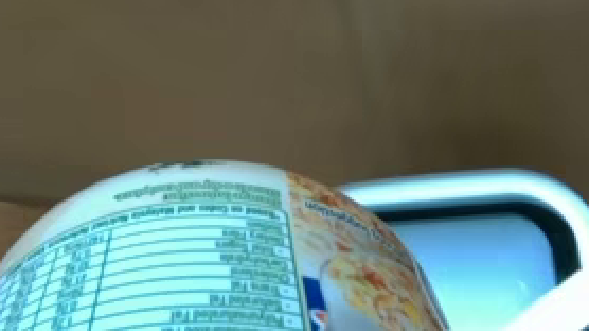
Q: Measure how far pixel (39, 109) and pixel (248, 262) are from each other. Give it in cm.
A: I'd say 28.5 cm.
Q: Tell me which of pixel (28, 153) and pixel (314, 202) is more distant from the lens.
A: Pixel (28, 153) is further away.
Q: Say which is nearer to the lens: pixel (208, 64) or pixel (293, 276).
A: The closer one is pixel (293, 276).
